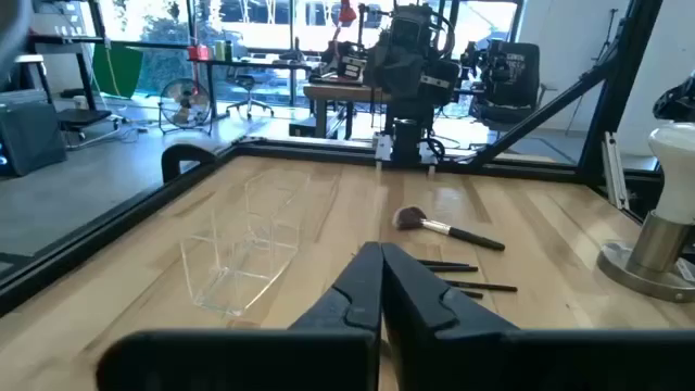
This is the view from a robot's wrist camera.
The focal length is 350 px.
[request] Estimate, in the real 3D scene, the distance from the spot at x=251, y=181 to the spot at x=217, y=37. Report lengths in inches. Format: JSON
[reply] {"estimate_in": 161.1}
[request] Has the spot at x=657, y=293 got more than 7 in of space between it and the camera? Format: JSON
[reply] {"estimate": true}
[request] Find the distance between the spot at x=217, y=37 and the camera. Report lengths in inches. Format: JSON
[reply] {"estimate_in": 158.8}
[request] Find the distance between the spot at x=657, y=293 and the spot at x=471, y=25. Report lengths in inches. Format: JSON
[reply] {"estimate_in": 154.1}
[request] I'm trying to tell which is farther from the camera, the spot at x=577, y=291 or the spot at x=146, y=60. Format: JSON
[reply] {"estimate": "spot at x=146, y=60"}
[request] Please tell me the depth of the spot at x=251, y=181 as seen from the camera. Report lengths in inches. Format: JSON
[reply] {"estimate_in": 24.8}
